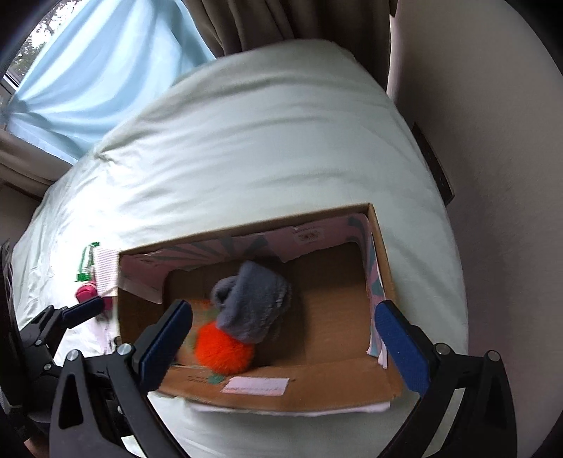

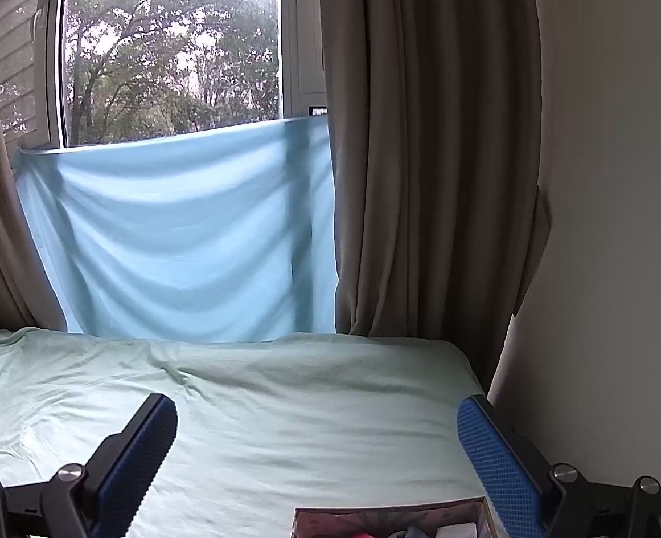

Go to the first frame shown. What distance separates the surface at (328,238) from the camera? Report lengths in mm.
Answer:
About 221 mm.
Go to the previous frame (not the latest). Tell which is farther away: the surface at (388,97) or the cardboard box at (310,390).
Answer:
The surface at (388,97), by depth.
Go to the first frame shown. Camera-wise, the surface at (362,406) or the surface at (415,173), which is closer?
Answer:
The closer one is the surface at (362,406).
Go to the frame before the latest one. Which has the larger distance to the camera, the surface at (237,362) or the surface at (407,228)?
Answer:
Farther: the surface at (407,228)
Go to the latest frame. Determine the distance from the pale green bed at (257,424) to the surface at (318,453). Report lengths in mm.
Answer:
That's roughly 155 mm.
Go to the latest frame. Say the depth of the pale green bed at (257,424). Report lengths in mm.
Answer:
Maybe 700 mm.
